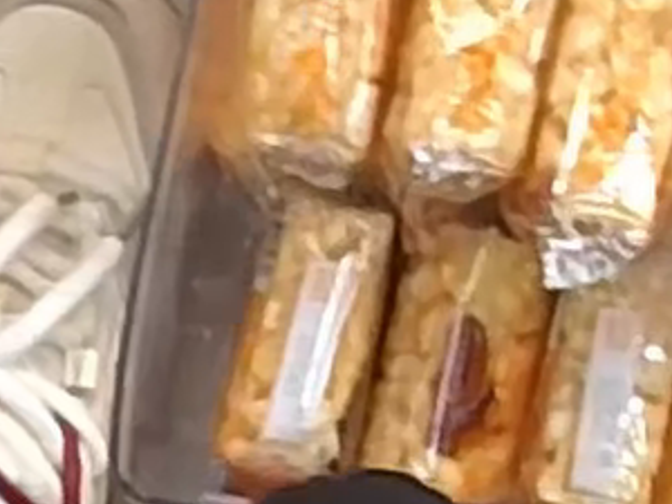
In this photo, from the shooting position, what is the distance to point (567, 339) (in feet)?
1.372

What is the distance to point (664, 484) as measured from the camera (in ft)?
1.385

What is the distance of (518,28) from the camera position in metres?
0.362

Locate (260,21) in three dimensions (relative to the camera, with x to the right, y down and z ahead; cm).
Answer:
(-1.7, -5.3, 36.5)

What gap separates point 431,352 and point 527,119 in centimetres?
8.0

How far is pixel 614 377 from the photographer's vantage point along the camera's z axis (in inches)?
16.26

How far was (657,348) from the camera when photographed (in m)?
0.419

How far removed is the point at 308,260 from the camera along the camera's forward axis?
0.412 m

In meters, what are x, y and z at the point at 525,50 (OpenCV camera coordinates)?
(0.044, -0.046, 0.363)

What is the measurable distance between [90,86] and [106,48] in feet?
0.040

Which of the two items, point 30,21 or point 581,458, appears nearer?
point 581,458

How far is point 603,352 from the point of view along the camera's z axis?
41.4 centimetres

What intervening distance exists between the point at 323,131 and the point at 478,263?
0.215 ft

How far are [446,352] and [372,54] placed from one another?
0.284 ft

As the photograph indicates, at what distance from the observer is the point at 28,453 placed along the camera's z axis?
1.316ft

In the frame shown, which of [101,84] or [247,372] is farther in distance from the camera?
[101,84]

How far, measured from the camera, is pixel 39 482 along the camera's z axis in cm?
40.0

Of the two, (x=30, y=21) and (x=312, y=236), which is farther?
(x=30, y=21)

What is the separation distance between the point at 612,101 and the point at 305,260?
3.70 inches

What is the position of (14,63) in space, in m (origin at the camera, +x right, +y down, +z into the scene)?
(-0.091, -0.053, 0.457)
